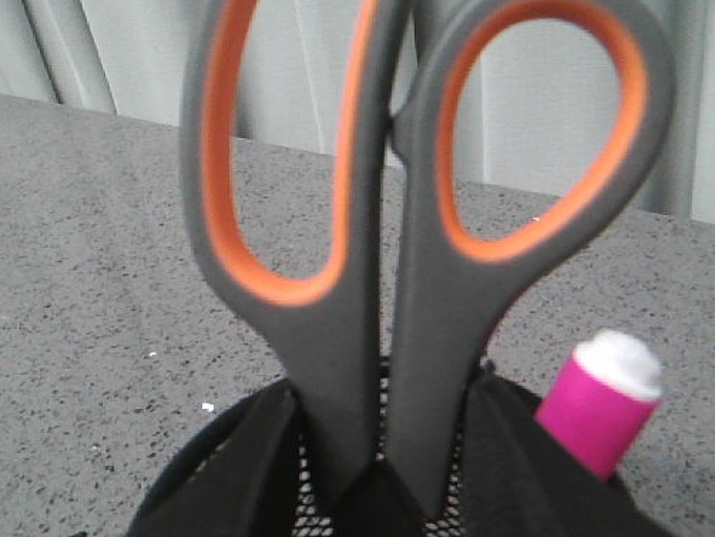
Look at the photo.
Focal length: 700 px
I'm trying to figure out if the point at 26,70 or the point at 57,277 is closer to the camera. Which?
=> point at 57,277
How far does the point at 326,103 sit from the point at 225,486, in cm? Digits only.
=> 38.4
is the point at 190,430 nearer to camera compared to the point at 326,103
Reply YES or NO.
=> YES.
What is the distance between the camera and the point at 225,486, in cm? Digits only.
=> 8.3
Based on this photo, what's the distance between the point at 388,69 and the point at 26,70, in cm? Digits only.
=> 57.1
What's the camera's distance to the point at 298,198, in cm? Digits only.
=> 42.4
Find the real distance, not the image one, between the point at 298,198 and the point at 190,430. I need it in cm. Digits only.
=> 18.4
